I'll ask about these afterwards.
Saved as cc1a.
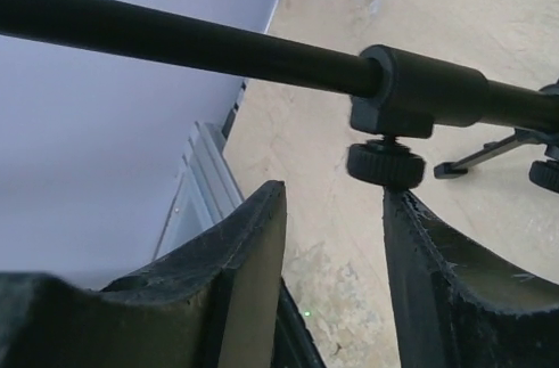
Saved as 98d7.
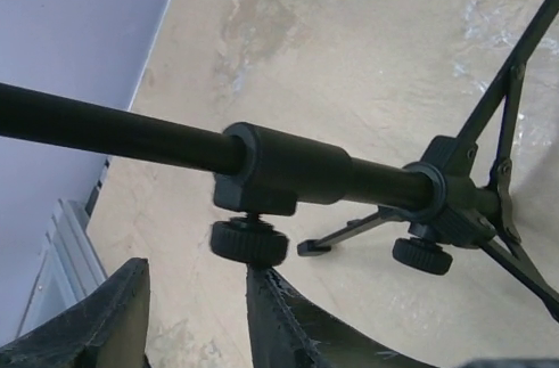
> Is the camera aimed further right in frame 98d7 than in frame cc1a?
yes
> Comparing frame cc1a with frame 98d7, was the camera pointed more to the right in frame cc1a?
no
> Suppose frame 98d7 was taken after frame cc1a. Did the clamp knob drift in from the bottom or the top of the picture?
the top
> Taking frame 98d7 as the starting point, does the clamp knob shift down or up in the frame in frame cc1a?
up
